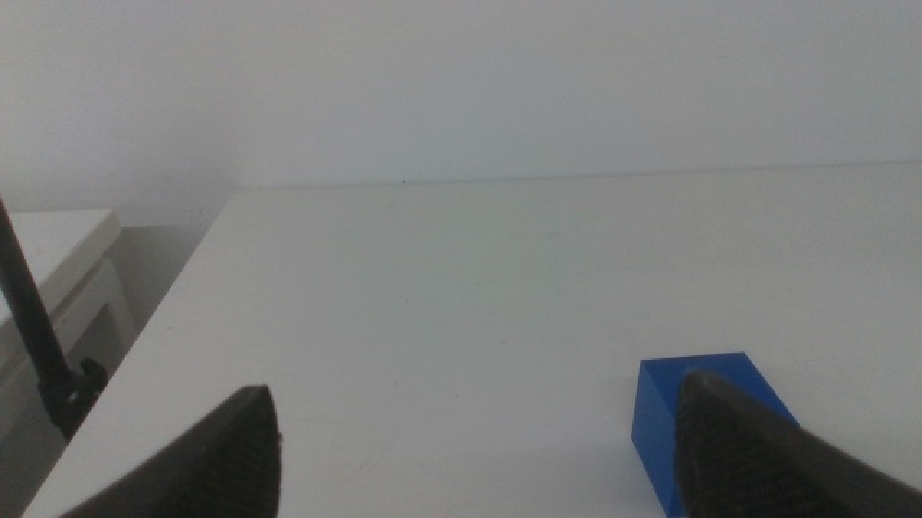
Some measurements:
Tell me if the blue cube located at (657, 426) is further right than the fingers.
Yes
tcp to the blue cube located at (657, 426) along the approach axis, how far
5.9 inches
